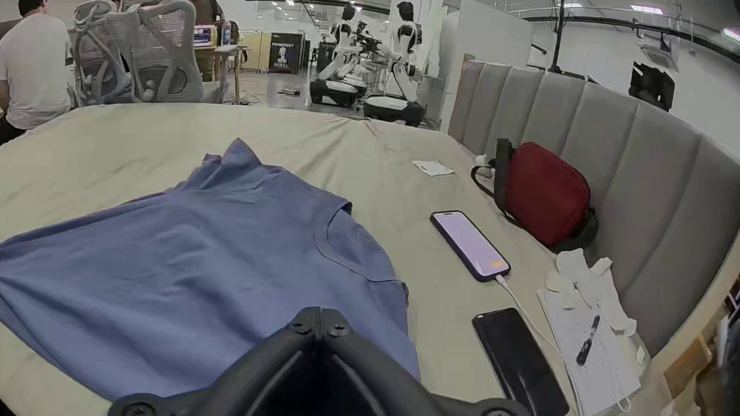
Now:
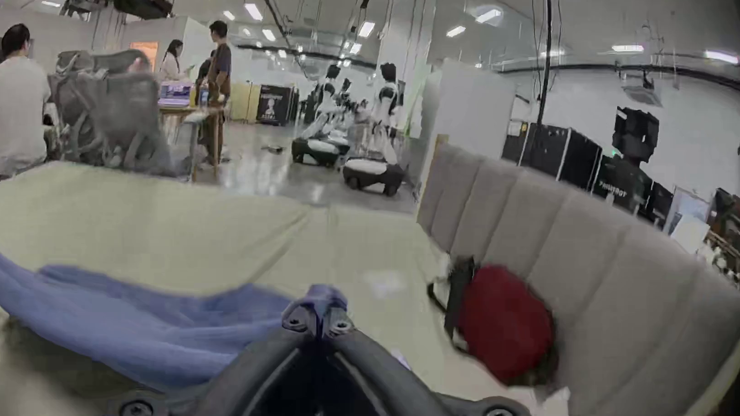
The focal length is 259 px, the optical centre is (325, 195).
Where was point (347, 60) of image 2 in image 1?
[359, 6]
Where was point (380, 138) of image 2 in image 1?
[400, 76]
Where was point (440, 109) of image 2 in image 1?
[457, 50]
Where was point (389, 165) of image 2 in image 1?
[409, 102]
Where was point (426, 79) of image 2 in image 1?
[443, 20]
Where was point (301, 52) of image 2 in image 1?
[309, 0]
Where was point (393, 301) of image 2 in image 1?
[442, 180]
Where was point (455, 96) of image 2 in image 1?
[473, 36]
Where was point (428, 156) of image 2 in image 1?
[449, 90]
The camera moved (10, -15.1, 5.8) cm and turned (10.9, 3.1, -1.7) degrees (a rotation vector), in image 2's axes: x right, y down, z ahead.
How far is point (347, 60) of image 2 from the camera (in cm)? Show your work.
In image 1: (359, 6)
Lens distortion: too large to triangulate
Estimated depth: about 613.0 cm
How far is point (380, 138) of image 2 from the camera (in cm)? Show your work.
In image 1: (400, 76)
Lens distortion: too large to triangulate
Estimated depth: about 291.4 cm
